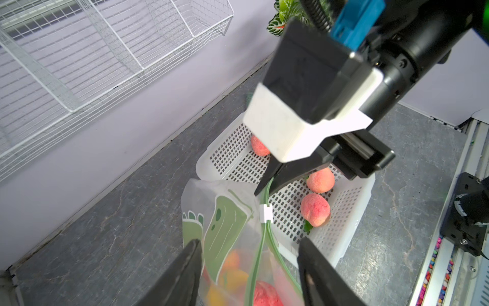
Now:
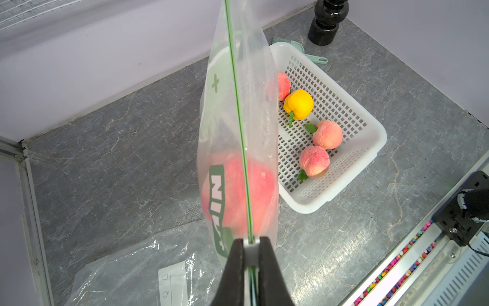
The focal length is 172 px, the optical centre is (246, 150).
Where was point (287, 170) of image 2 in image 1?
[292, 223]
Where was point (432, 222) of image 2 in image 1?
[441, 237]
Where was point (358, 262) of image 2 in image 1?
[388, 305]
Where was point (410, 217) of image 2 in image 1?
[420, 239]
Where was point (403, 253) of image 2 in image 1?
[427, 281]
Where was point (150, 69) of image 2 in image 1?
[136, 153]
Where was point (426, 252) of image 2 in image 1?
[448, 273]
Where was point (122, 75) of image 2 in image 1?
[109, 168]
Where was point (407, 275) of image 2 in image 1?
[440, 305]
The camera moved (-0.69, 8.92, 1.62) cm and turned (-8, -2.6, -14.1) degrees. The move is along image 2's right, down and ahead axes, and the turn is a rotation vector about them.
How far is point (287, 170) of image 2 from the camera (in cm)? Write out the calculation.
Match in image 1: (292, 223)
Lens distortion: small, but non-square pixels can throw off triangulation
Estimated depth ~ 43.3 cm
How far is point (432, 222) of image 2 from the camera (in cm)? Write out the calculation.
Match in image 1: (441, 237)
Lens distortion: small, but non-square pixels can throw off triangulation
Estimated depth ~ 40.2 cm
